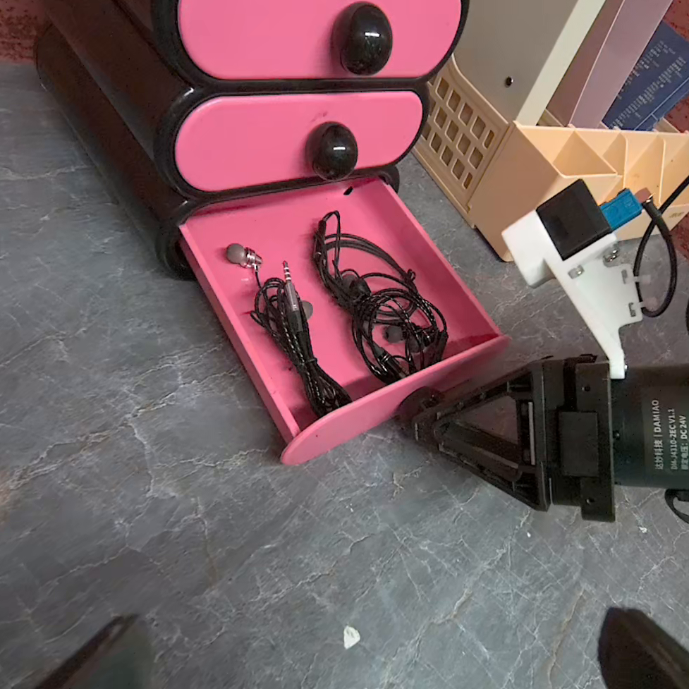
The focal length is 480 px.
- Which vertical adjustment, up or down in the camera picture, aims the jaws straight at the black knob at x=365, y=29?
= up
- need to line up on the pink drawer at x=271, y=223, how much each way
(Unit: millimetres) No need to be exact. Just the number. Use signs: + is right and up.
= (-77, 17)
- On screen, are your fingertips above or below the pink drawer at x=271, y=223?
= below
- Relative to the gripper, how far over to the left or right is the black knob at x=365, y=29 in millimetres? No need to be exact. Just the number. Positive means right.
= -5
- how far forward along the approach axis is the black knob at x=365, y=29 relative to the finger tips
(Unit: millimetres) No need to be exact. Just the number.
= 214
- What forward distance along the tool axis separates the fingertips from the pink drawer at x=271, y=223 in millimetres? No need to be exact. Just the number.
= 294
